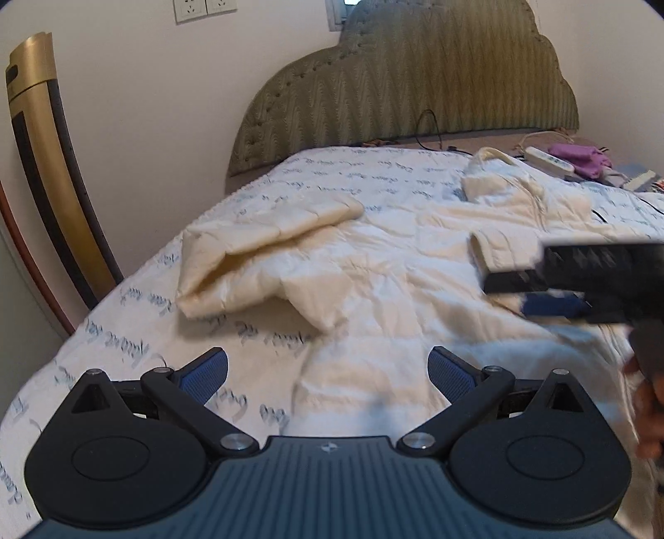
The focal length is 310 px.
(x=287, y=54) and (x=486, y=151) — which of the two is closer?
(x=486, y=151)

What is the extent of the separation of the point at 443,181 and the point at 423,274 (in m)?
0.31

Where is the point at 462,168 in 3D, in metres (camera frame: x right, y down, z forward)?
(0.263, -0.210, 0.542)

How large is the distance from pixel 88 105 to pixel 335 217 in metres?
0.77

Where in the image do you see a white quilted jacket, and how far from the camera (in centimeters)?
(374, 265), 26.7 centimeters

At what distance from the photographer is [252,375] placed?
8.56 inches

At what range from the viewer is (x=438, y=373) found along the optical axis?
119 mm

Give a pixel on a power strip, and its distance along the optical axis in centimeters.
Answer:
[548, 160], 69.9 centimeters

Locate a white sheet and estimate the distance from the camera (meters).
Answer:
(125,344), 0.244 meters

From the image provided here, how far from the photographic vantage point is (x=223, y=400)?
0.20 metres

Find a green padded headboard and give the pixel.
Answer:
(415, 83)

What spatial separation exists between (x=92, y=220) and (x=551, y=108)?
2.02m

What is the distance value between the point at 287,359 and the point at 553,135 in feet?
5.39

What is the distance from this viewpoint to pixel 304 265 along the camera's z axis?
9.35 inches

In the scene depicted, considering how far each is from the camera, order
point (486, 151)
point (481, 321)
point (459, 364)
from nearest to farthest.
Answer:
point (459, 364) → point (481, 321) → point (486, 151)

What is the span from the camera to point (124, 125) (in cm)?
61.9

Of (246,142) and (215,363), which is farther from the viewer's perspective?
(246,142)

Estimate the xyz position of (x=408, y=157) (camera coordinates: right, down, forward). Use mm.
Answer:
(164, -241, 588)

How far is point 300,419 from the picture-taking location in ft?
0.57

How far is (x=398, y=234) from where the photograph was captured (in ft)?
1.04

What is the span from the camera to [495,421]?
2.38 inches
